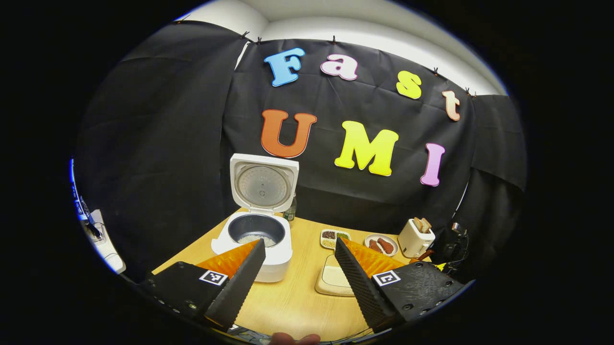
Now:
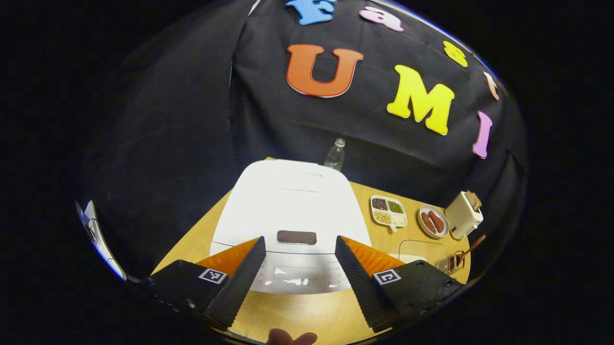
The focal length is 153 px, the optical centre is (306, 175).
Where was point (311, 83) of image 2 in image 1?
[278, 146]
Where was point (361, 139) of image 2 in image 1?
[315, 188]
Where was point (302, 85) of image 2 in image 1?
[272, 148]
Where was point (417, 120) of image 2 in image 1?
[361, 168]
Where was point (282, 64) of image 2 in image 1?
[258, 129]
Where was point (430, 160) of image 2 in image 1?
[377, 198]
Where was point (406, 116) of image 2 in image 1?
[351, 167]
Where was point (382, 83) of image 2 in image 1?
[331, 141]
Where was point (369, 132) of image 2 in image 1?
[321, 182]
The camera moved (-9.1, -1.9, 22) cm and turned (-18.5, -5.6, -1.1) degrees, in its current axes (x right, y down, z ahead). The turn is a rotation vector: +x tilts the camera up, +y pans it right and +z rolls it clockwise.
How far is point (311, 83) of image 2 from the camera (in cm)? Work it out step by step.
Same point in image 1: (278, 146)
Lens distortion: too large to triangulate
Depth ≈ 49.4 cm
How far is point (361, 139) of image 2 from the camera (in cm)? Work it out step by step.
Same point in image 1: (315, 188)
Lens distortion: too large to triangulate
Depth ≈ 57.0 cm
